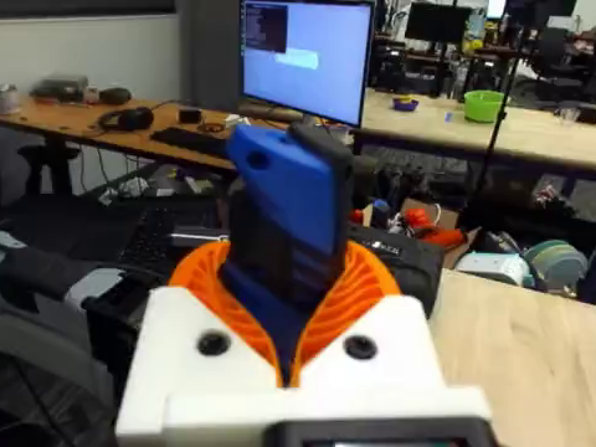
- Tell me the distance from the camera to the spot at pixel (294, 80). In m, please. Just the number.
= 1.60
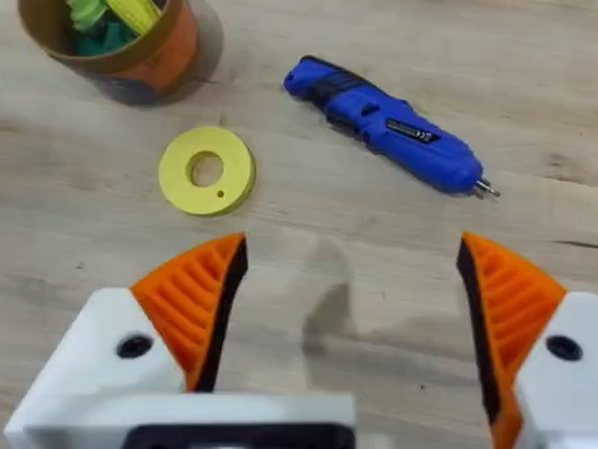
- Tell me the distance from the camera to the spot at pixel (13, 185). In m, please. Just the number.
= 0.48
